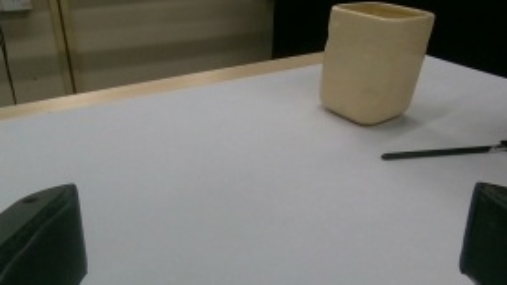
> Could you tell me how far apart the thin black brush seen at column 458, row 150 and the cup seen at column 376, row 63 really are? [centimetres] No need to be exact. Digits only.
11
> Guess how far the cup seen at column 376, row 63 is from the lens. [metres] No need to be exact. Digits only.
0.38
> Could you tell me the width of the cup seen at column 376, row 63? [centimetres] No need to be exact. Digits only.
10
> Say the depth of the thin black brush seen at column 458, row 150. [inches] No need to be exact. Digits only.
15
